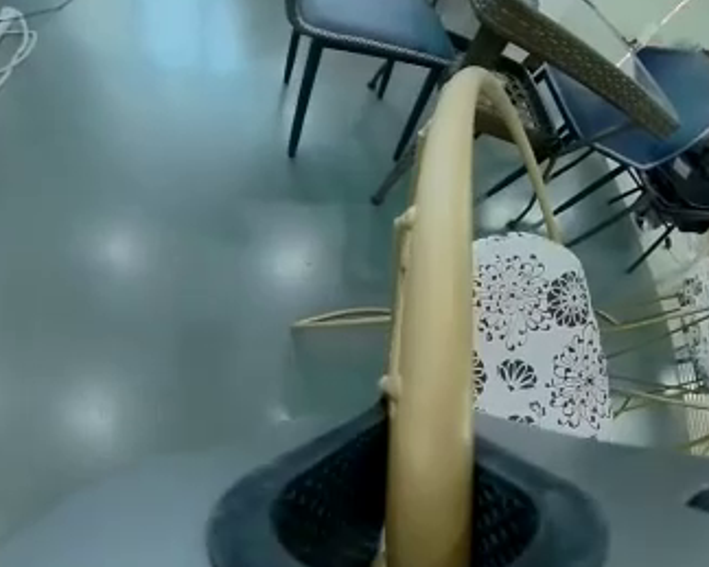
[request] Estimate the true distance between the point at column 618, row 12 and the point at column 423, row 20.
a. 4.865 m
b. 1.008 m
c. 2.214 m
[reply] a.
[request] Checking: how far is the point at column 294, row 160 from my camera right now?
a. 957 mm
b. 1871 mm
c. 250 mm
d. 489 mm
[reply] a.
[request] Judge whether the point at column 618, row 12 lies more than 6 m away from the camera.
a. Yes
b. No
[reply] b.
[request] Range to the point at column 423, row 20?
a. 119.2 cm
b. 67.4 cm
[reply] b.
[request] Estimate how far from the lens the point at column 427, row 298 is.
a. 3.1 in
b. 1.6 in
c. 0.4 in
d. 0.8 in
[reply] a.
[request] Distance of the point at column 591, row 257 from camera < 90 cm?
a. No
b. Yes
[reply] a.
